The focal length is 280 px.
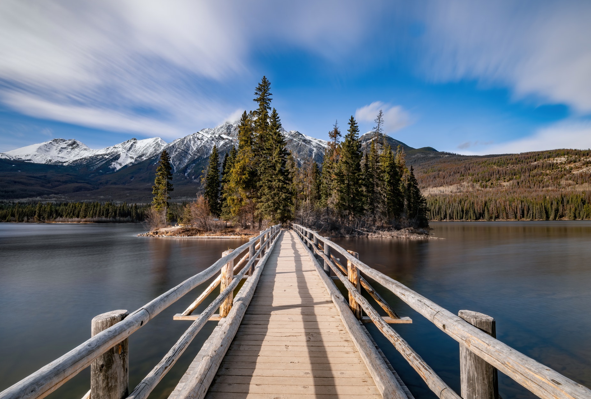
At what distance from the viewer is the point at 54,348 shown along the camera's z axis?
8214 millimetres

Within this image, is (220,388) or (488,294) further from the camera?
(488,294)

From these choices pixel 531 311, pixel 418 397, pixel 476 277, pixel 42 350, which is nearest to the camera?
pixel 418 397

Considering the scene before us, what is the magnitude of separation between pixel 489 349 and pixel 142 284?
1661 centimetres

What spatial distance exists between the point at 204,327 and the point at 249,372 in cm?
627

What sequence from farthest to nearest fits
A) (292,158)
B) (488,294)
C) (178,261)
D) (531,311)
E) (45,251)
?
(292,158)
(45,251)
(178,261)
(488,294)
(531,311)

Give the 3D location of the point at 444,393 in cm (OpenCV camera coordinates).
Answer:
(105, 137, 205)

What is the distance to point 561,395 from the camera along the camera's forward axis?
54.7 inches

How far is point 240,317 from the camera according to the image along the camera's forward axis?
449 cm

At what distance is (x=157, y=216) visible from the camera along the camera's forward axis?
147ft

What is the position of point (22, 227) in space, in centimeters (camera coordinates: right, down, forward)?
(-6390, 670, 6457)

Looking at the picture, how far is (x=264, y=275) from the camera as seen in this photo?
8.48 m

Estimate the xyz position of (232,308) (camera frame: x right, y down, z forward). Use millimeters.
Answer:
(-1006, 1730, 4488)

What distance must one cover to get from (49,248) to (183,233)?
1381 cm

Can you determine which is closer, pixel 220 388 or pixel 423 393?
pixel 220 388

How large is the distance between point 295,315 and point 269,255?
6588 mm

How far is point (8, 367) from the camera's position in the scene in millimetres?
7204

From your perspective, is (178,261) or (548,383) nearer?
(548,383)

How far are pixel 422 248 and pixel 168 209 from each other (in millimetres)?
44328

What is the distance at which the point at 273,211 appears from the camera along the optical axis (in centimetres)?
3074

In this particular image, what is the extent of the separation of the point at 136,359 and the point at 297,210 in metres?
32.2

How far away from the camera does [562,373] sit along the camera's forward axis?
7.86 m

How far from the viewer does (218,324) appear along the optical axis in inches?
168
